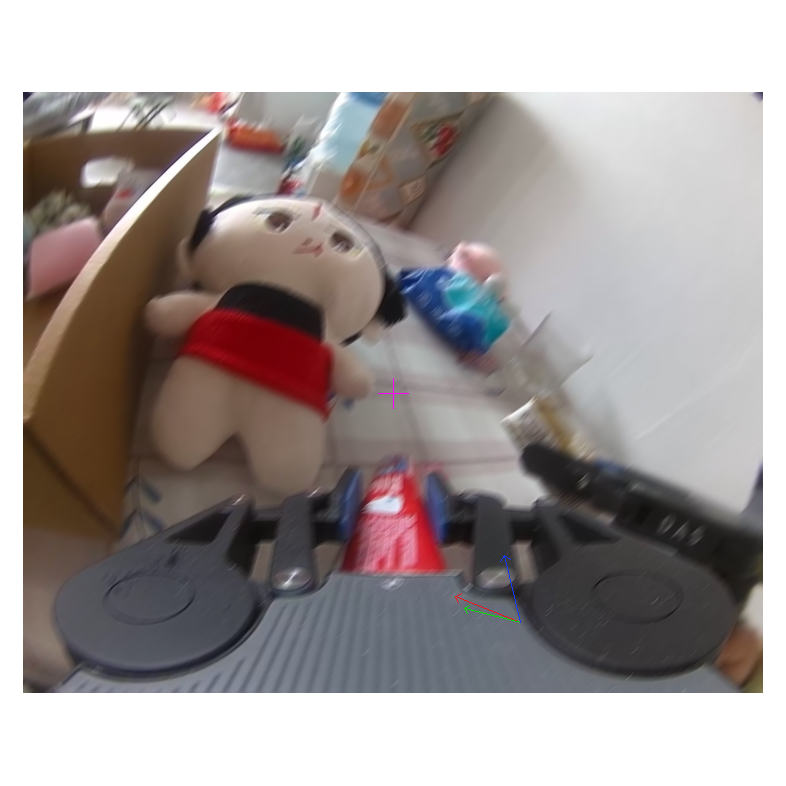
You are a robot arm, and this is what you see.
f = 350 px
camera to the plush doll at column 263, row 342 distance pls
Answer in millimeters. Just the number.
168
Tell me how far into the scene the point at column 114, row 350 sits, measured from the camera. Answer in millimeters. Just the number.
122
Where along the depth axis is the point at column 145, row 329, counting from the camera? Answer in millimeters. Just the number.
174
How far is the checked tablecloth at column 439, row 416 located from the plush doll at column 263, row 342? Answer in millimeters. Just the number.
174
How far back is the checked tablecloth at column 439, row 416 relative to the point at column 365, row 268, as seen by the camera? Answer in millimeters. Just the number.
85
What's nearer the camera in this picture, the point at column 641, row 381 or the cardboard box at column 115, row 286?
cardboard box at column 115, row 286
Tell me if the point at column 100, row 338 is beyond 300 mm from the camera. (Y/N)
N
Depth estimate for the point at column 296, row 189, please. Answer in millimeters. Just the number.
952
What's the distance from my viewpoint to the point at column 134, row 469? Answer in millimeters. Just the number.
156
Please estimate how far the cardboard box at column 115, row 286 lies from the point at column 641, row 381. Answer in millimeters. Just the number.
485
